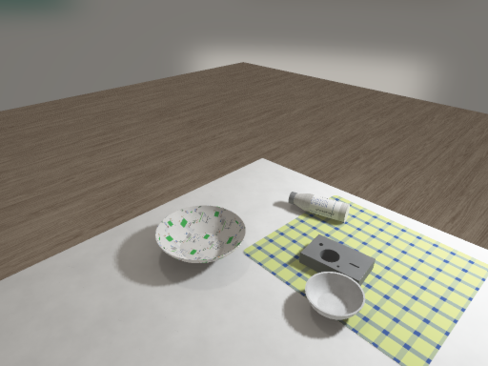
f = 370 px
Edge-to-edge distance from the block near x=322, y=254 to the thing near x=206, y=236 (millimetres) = 111mm
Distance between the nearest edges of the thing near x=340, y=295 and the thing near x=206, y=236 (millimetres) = 141mm
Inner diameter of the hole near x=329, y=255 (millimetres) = 38mm
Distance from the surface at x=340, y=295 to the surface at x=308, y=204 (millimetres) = 259mm
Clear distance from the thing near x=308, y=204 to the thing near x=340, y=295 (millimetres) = 195mm
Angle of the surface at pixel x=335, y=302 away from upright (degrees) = 90 deg
